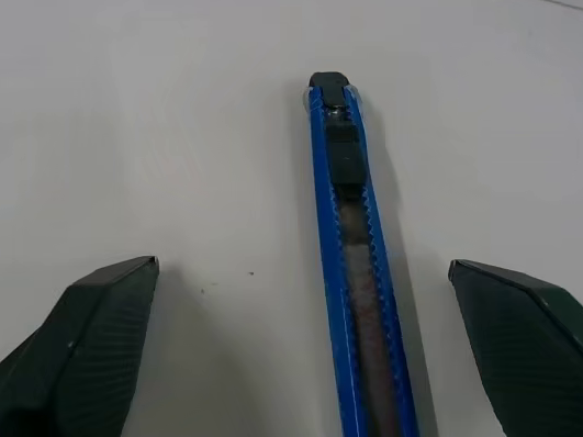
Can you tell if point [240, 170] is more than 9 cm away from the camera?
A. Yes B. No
A
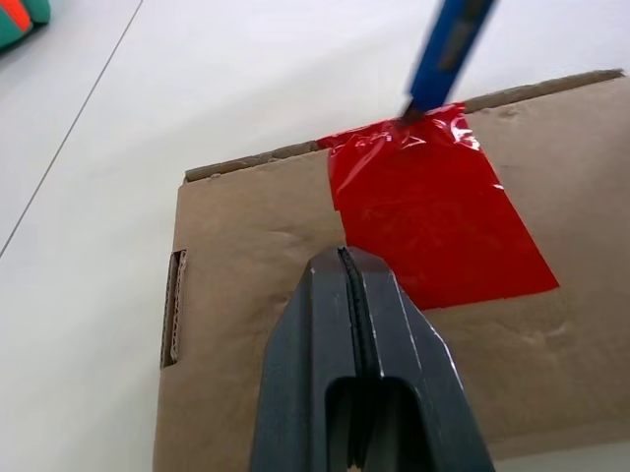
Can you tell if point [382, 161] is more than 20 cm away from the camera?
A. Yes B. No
B
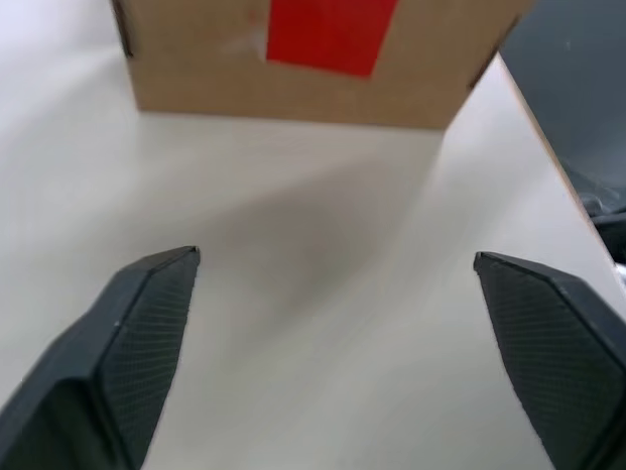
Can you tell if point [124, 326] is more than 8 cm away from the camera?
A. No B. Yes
A
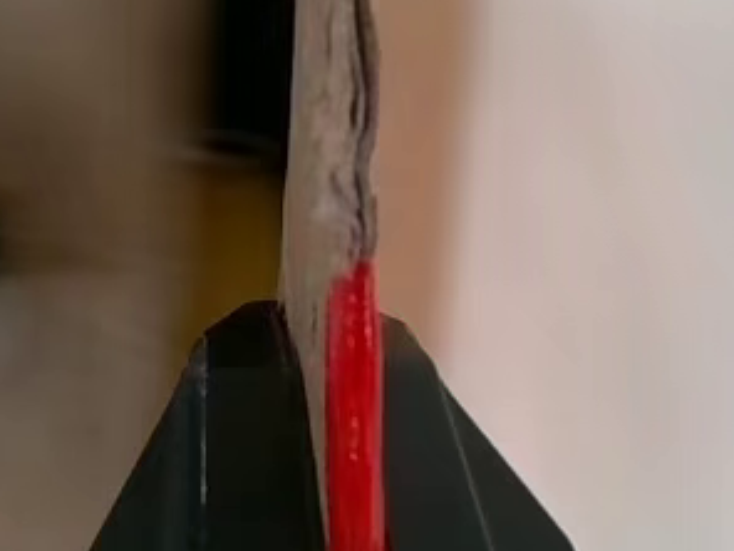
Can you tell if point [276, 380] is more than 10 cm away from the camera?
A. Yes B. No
B
